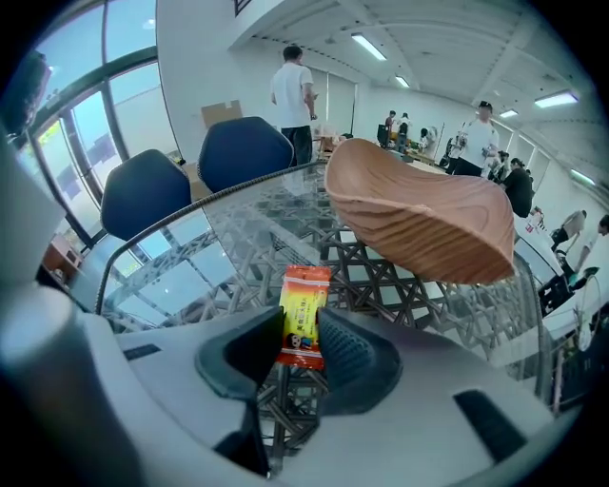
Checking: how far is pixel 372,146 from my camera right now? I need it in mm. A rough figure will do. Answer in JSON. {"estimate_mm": 193}
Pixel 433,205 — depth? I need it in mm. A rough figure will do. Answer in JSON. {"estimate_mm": 169}
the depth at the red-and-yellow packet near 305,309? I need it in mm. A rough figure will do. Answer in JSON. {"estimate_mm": 107}
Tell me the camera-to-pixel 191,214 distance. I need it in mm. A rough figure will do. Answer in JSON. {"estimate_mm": 245}
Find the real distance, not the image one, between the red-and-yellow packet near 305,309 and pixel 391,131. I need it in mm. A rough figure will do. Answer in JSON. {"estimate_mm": 6269}
